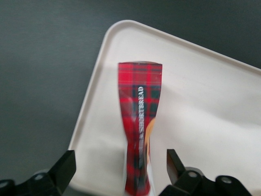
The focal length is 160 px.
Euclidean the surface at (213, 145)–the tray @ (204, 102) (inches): 2.8
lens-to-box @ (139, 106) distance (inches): 5.4
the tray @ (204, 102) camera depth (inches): 9.6
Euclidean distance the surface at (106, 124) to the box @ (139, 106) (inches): 4.8
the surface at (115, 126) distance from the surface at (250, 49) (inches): 9.4
